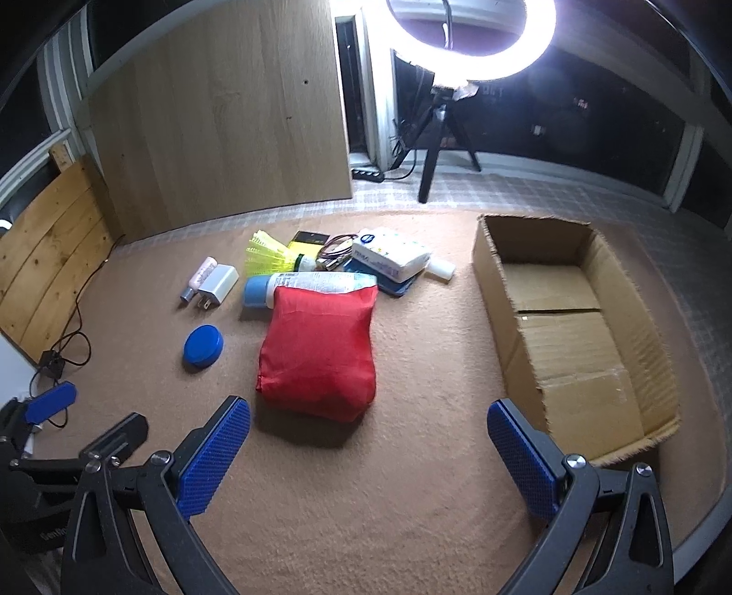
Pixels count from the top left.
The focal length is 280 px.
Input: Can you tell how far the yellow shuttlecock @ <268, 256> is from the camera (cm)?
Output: 30.4
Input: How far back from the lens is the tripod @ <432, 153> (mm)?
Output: 375
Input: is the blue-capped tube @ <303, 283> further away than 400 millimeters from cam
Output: nope
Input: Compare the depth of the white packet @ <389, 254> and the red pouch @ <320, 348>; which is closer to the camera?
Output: red pouch
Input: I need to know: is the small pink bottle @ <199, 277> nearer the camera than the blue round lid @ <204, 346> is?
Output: nope
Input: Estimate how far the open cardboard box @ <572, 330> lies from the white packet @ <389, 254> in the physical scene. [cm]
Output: 21.8
